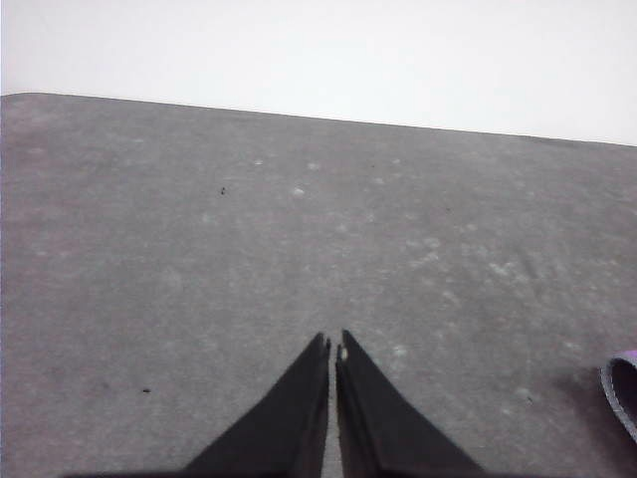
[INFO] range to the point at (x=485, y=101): 0.701 m
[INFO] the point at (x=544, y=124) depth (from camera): 0.726 m
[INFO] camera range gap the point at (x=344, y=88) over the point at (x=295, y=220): 0.254 m
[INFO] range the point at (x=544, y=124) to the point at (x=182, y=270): 0.628 m
